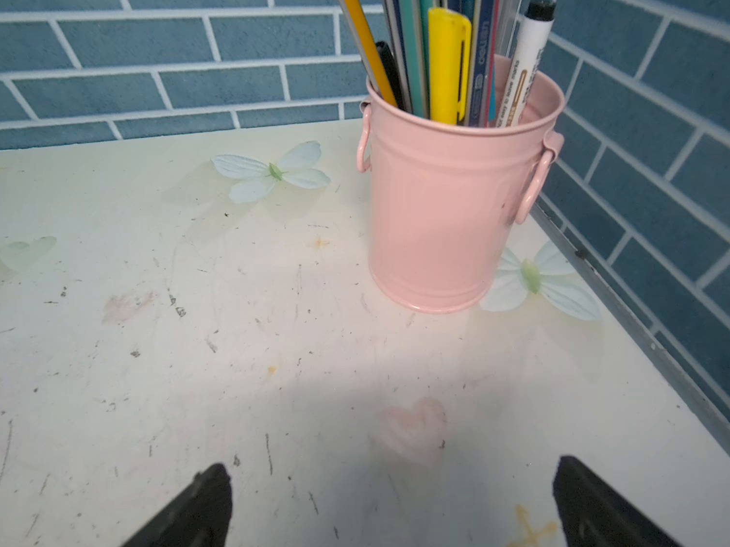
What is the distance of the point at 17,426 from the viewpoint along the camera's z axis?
177 millimetres

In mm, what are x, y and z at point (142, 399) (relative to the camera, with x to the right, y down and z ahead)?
(-122, 65, 185)

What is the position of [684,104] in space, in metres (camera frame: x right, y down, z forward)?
(0.220, -0.109, 0.217)

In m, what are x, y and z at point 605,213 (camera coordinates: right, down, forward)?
(0.222, -0.052, 0.291)

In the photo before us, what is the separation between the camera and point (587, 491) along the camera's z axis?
2.91 inches

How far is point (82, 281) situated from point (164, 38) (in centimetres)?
23.4

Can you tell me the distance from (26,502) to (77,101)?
361mm

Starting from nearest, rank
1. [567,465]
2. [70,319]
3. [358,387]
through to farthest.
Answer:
1. [567,465]
2. [358,387]
3. [70,319]

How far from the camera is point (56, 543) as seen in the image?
14.4cm

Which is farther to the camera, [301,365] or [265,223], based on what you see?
[265,223]

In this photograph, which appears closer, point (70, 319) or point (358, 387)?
point (358, 387)

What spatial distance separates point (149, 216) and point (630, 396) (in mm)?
370

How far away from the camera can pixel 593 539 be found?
0.072 m

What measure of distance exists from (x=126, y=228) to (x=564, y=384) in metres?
0.337

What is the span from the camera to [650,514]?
144 millimetres

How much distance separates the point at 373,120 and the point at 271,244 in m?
0.138

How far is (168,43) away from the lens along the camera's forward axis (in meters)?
0.337

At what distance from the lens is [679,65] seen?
21.6 centimetres

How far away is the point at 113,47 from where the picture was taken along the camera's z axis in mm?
335

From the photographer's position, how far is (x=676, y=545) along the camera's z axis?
0.192 feet

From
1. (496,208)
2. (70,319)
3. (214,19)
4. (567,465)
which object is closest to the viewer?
(567,465)

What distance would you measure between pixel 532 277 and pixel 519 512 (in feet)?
0.496
